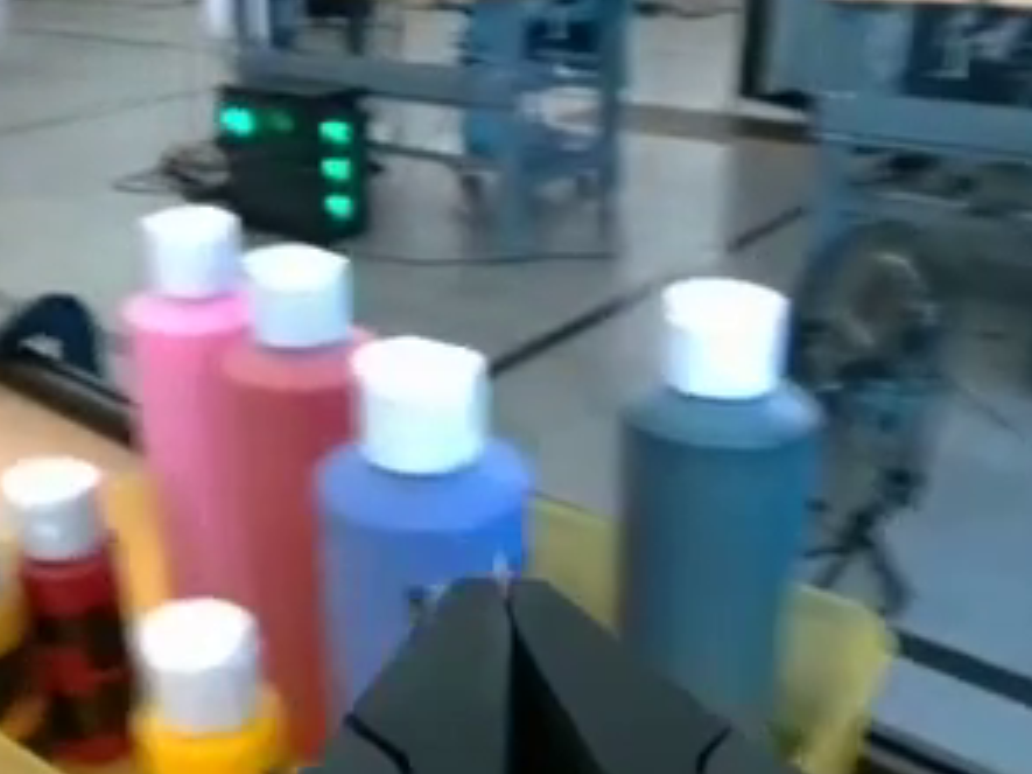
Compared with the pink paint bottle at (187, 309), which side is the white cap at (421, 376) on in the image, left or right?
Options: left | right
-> right
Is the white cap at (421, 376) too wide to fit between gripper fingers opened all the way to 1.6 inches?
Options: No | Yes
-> No
